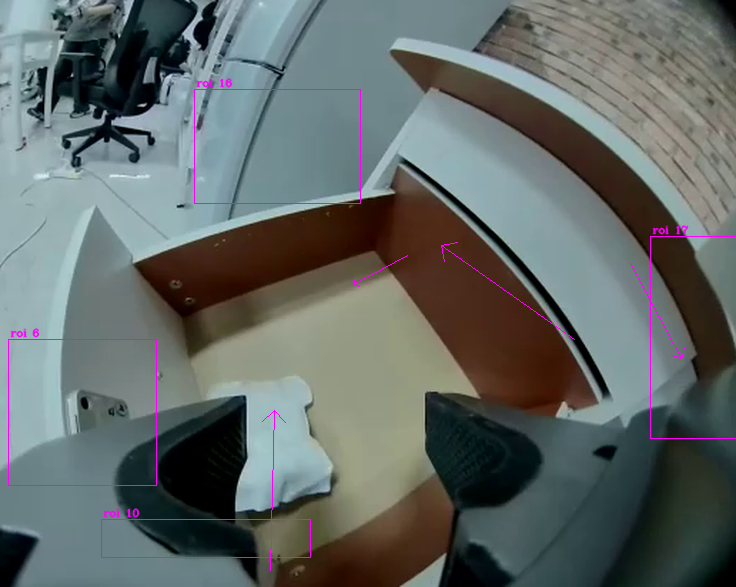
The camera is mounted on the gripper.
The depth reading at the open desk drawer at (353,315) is 25 cm.
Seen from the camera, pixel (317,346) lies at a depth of 23 cm.
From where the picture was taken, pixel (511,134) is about 13 cm away.
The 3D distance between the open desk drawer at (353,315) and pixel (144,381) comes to 21 cm.
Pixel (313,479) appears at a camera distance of 14 cm.
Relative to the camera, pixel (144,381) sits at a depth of 9 cm.
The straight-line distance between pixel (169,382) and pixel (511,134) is 34 cm.
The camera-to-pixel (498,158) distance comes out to 14 cm.
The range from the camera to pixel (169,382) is 12 cm.
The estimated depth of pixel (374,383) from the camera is 22 cm.
